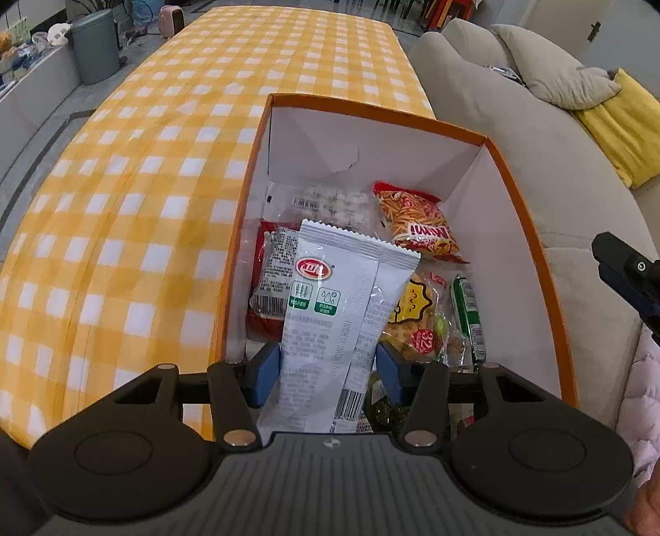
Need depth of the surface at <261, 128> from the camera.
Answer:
About 20.0 centimetres
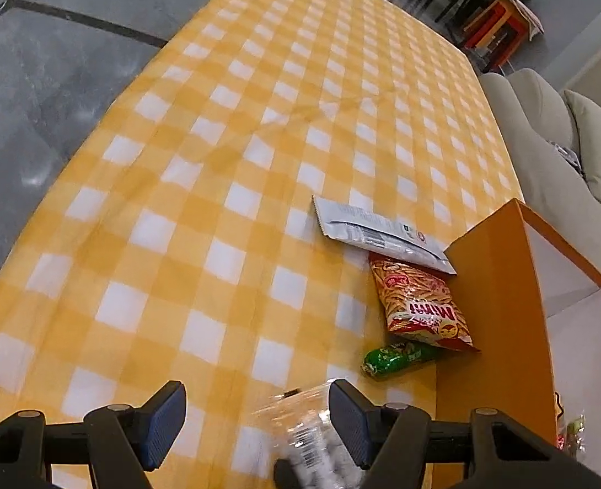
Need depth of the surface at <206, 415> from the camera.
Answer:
About 22.6 centimetres
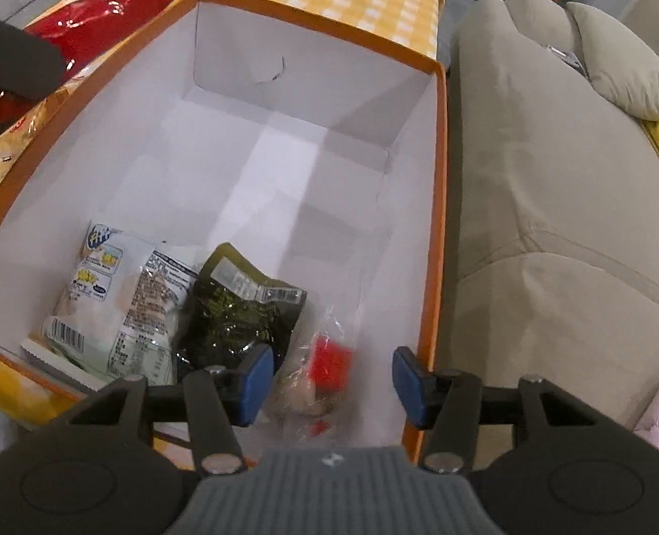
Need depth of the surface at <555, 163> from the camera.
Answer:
About 49.1 centimetres
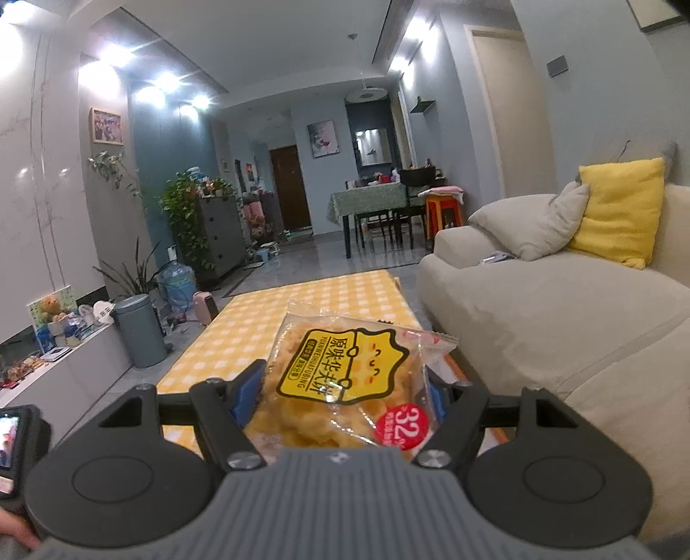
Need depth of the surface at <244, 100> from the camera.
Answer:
About 389.3 centimetres
